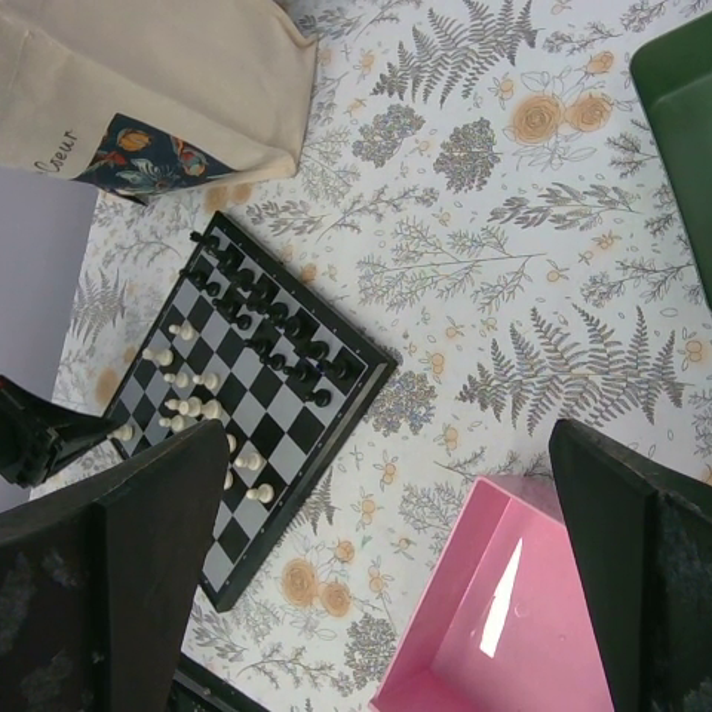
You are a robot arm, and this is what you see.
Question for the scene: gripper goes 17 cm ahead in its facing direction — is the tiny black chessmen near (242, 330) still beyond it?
yes
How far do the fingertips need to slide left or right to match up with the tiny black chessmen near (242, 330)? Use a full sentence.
Lining my fingers up with the tiny black chessmen near (242, 330) takes a sideways move of 13.9 cm to the left.
